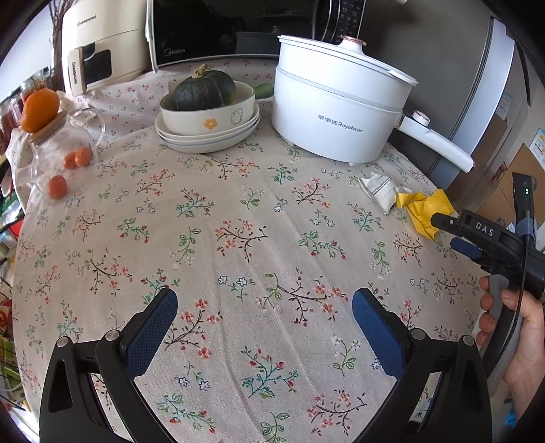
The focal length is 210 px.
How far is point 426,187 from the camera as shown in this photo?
308mm

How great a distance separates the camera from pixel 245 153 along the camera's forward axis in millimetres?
290

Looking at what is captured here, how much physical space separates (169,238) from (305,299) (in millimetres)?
148

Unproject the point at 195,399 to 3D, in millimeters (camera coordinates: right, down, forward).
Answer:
(-57, 135, 118)

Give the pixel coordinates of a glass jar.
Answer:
[61,150]

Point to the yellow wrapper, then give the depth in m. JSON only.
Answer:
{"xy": [422, 211], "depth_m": 0.237}

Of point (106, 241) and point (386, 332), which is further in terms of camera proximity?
point (106, 241)

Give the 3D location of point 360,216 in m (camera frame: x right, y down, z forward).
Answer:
(0.117, -0.017, 0.243)

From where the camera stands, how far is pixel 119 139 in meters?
0.303

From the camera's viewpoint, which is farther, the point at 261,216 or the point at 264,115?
the point at 264,115

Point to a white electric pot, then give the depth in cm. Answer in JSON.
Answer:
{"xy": [337, 116], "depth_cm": 23.0}

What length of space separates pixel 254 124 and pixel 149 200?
0.183m

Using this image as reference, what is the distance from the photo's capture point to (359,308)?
95 mm

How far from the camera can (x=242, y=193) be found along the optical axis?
244mm

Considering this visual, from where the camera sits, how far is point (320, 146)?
275 mm

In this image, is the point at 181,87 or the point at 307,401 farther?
the point at 181,87

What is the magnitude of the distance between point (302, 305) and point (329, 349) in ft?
0.155

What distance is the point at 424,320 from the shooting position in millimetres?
166

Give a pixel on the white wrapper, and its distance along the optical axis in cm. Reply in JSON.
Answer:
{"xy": [379, 187], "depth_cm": 25.5}

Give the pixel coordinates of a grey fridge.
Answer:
(469, 85)

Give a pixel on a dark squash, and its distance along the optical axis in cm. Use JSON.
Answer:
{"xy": [204, 92], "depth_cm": 22.4}

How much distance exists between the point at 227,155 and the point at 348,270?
8.76 inches

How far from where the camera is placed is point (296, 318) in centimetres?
16.8
